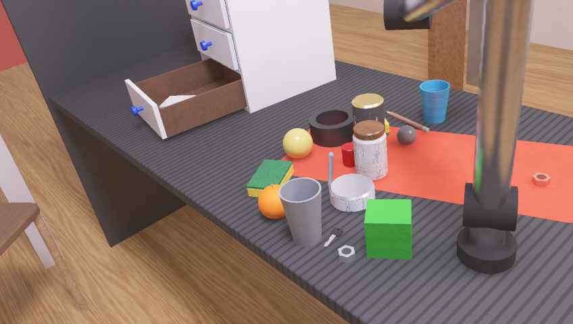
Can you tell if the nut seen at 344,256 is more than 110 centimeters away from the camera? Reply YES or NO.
NO
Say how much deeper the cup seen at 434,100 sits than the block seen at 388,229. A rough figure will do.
Roughly 34 centimeters
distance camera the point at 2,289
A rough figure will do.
Roughly 192 centimeters
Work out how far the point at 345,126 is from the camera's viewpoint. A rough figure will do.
Roughly 110 centimeters
